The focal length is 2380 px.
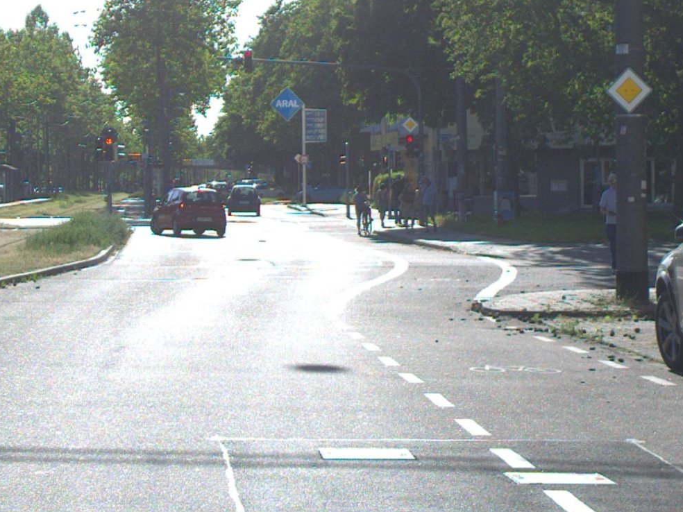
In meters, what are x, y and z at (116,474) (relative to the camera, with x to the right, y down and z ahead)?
(-1.18, 1.14, 12.45)

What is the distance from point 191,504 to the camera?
11230mm

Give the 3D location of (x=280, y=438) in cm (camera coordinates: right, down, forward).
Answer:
(-37, 110, 1444)

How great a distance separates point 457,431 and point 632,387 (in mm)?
3890

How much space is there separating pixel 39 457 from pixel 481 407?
4.54 m

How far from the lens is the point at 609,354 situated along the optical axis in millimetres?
22649

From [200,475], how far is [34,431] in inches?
90.1

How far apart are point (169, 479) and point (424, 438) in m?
2.76

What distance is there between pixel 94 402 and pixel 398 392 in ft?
8.39

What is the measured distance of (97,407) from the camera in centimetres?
1637

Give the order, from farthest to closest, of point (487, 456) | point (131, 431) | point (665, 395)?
point (665, 395) → point (131, 431) → point (487, 456)

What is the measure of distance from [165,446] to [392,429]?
178cm

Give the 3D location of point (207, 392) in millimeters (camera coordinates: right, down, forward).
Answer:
(-1000, 1007, 17685)

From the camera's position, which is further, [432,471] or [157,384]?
[157,384]

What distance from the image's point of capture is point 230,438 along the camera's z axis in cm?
1445

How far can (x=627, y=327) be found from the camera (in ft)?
90.0

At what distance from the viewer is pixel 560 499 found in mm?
11784

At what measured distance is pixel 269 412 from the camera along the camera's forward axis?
16179mm

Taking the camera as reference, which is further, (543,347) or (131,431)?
(543,347)

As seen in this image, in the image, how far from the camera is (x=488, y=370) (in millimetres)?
20482

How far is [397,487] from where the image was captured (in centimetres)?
1208

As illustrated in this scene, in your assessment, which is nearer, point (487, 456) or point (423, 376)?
point (487, 456)

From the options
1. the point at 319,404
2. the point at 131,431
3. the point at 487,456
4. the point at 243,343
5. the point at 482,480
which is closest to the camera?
the point at 482,480
